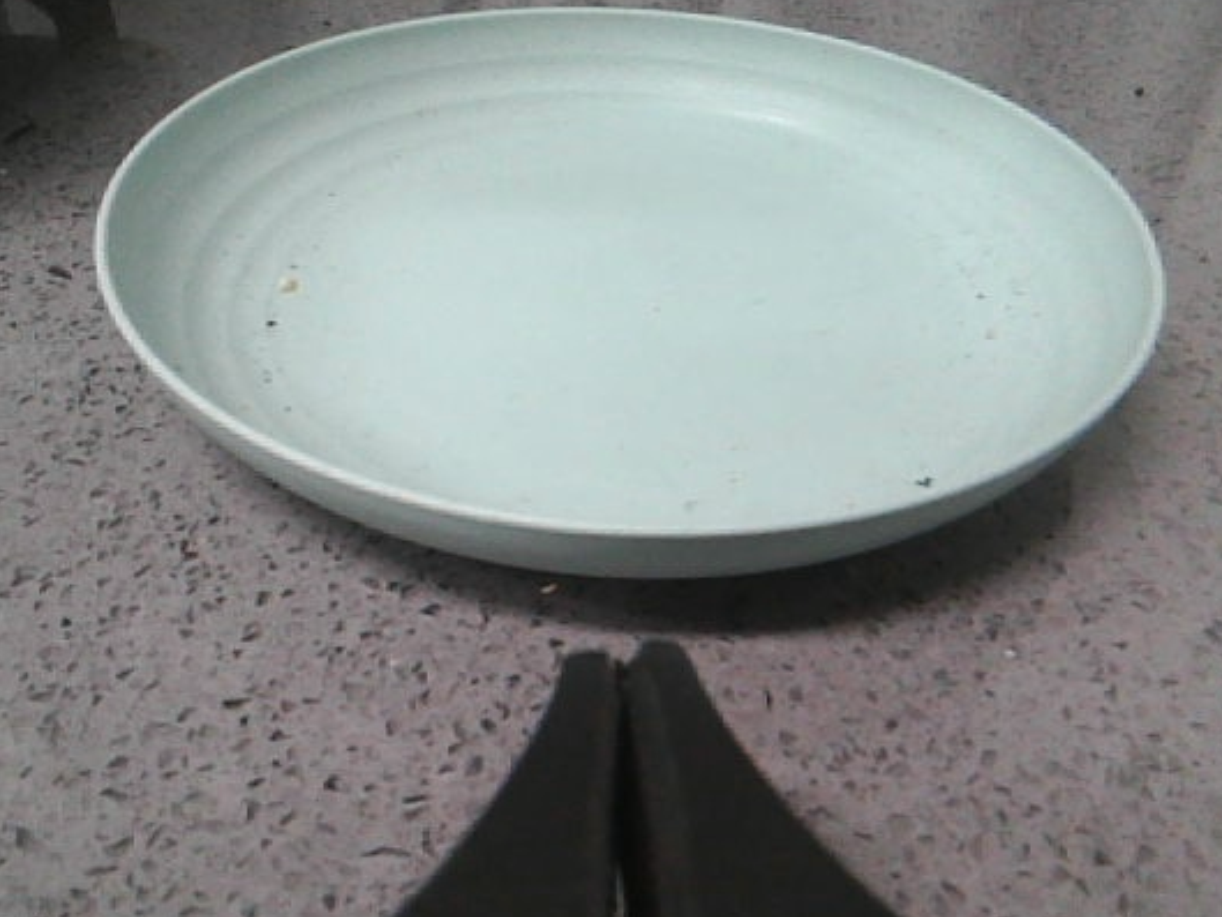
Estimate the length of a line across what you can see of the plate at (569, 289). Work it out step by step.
Actual size: about 18.0 cm
Opposite edges: (97, 262), (1158, 324)
Size in pixels = sqrt((1158 - 97)^2 + (324 - 262)^2) = 1063 px
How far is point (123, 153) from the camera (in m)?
0.287
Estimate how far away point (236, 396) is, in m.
0.202
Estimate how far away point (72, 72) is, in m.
0.324
